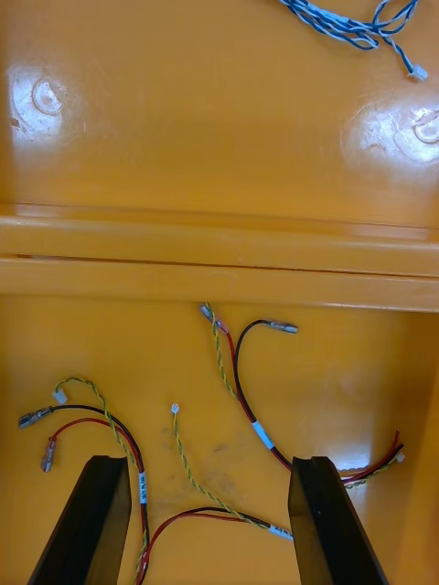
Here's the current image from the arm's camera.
Depth-wise, of the point at (356, 356) and the point at (328, 304), the nearer is the point at (328, 304).
The point at (377, 307) is at a depth of 0.153 m.
The image puts the point at (25, 459) at a depth of 0.233 m.
Seen from the camera, of the point at (381, 557) and the point at (260, 225) the further one is the point at (381, 557).
The distance from the point at (260, 225) to the point at (137, 311) is 0.087 m.
Measured from the camera, the point at (137, 311) is 0.214 m away.
